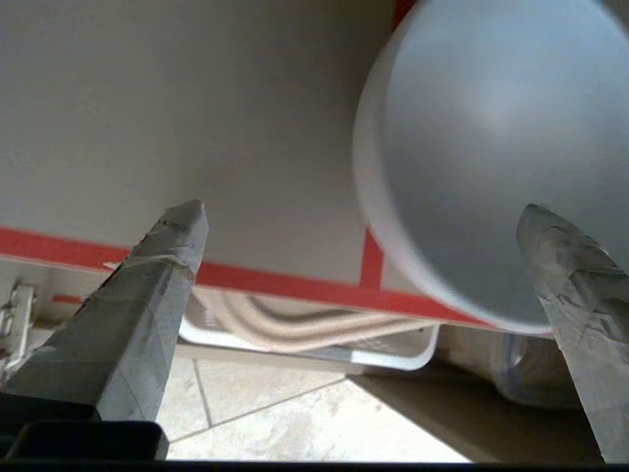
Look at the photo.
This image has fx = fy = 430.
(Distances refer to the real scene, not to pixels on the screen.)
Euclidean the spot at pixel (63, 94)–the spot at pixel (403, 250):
12.1 centimeters.
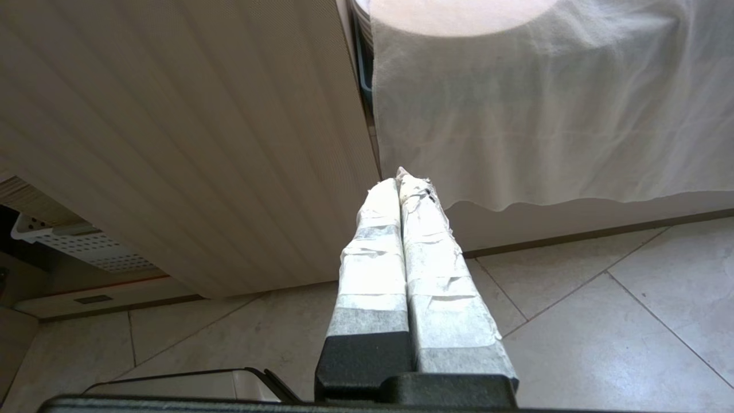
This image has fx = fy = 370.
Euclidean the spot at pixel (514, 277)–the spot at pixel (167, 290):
69.4 centimeters.
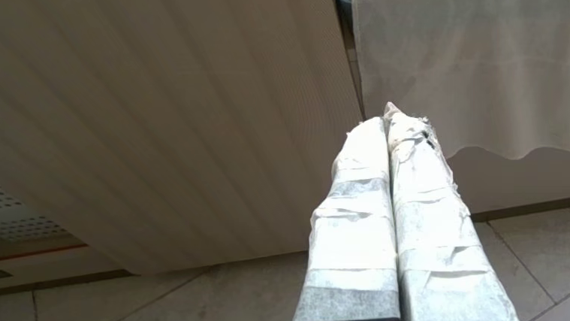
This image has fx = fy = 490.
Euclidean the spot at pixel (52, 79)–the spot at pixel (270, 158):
21.3 centimeters.
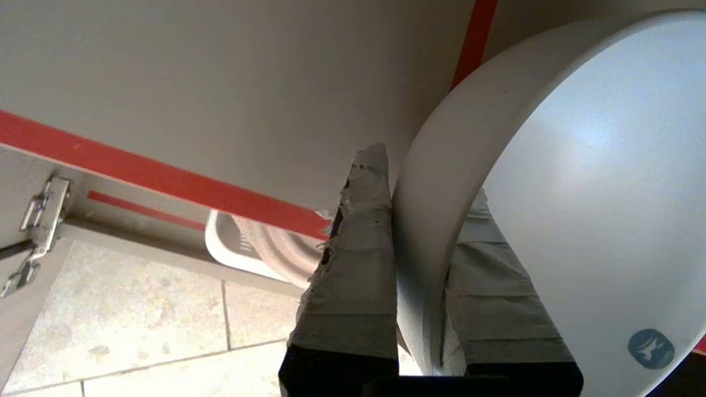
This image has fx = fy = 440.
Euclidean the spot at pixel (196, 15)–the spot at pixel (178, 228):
43.5 centimeters.
